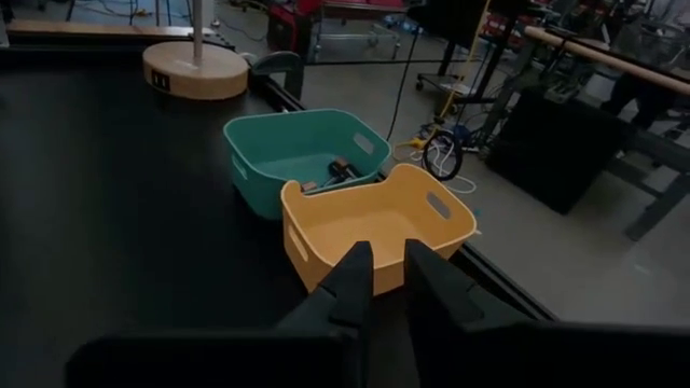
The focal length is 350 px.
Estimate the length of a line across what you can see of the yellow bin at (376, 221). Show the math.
True size ≈ 16.5 cm
Opposite edges: (284, 246), (473, 215)
Size in pixels = √((473 − 284)² + (246 − 215)²) = 192 px
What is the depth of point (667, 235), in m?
2.220
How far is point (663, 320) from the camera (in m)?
1.596
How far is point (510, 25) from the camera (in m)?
2.546
